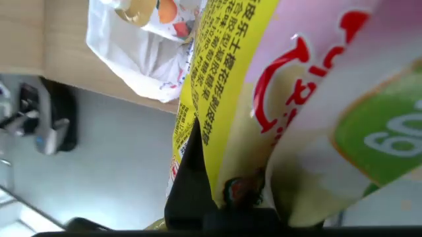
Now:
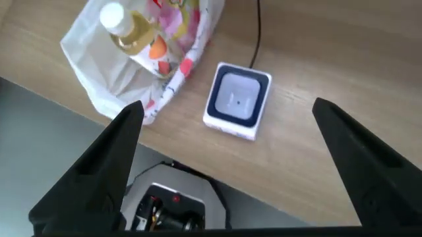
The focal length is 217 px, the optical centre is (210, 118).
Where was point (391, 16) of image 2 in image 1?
out of view
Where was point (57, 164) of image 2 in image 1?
[133, 146]
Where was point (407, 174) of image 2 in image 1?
on the gripper
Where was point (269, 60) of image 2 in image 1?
out of view
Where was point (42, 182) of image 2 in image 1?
[127, 162]
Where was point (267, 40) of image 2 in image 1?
out of view
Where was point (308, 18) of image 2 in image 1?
out of view
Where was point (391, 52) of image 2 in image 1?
out of view
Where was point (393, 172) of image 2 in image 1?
on the gripper
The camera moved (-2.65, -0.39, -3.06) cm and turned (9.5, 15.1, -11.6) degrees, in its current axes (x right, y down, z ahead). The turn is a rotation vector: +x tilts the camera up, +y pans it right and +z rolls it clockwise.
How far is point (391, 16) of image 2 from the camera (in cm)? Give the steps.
Same point in image 1: out of view, so can't triangulate
Depth by eye ≈ 40.3 cm
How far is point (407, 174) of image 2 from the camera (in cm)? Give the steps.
Same point in image 1: it moves with the camera, so can't triangulate
Depth by eye ≈ 7.3 cm
